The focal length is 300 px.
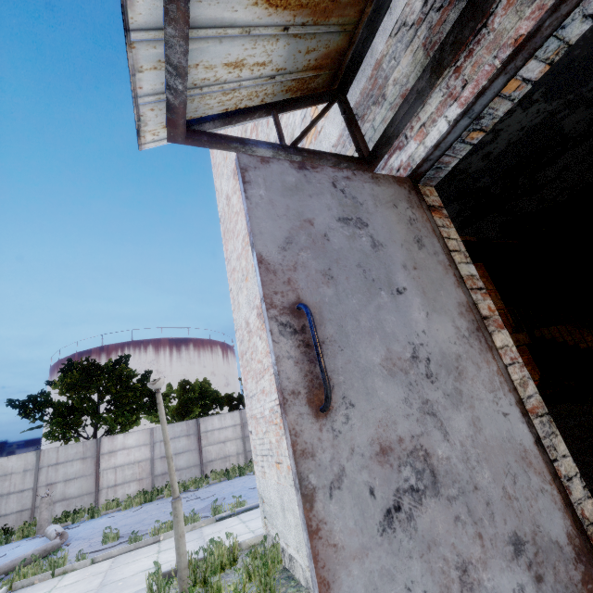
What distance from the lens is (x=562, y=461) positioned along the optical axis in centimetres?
147

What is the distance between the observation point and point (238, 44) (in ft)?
5.46

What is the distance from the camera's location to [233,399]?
25516 mm

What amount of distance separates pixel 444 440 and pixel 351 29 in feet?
9.03

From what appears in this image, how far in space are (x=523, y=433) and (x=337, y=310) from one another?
1.04 meters

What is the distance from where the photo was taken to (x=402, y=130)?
2041mm

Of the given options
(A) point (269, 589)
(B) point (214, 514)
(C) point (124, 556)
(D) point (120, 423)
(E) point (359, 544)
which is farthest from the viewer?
(D) point (120, 423)

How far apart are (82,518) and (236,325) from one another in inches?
563

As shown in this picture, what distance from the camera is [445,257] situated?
175 centimetres

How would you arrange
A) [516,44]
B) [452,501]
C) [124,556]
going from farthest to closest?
1. [124,556]
2. [516,44]
3. [452,501]

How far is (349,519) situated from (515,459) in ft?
2.79

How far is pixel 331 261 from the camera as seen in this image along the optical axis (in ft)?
4.69

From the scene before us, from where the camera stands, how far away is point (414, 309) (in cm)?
148

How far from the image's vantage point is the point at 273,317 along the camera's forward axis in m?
1.19

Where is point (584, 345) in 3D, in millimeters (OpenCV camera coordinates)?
(7315, 1237, 7539)

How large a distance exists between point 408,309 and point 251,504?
976 cm

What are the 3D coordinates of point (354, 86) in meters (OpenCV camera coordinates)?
(0.49, -1.79, 2.53)

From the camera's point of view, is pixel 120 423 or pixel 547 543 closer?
pixel 547 543

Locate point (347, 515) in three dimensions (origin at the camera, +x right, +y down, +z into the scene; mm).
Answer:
(168, 717, 971)

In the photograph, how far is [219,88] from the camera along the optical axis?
70.9 inches

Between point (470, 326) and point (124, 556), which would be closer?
point (470, 326)

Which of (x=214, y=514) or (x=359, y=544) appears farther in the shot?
(x=214, y=514)

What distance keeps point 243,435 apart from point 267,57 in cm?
2246
